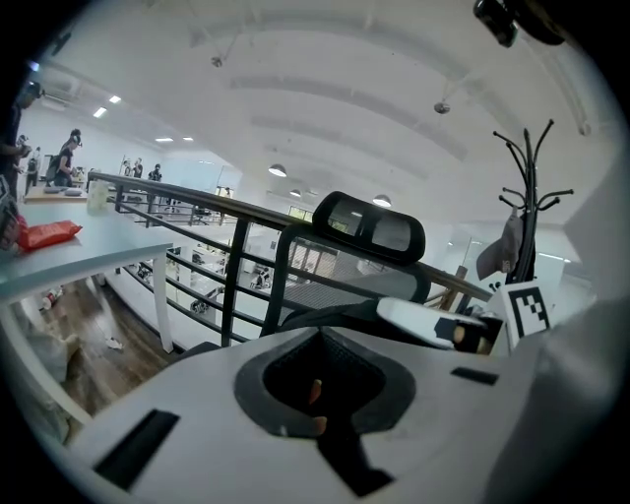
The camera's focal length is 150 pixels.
> What is the distance between the camera and the surface at (430, 187)? Report lengths in metres. Digits only.
3.44
> Tell me which of the surface at (401, 167) and the surface at (370, 209) is more distant from the lens.
surface at (401, 167)
> Of the surface at (426, 164) and the surface at (223, 156), which has the smaller depth?
surface at (426, 164)
> Please tell me the depth of the surface at (407, 154) as seen from the camera. Report lengths in metres. Digits only.
2.90
> Report the point-to-point distance between the surface at (370, 209) and the surface at (401, 167). Report lengths in metres. Digits only.
4.22
> From this vantage point, how far off is the surface at (376, 230)? Report lengths in metres. Digits only.
0.45
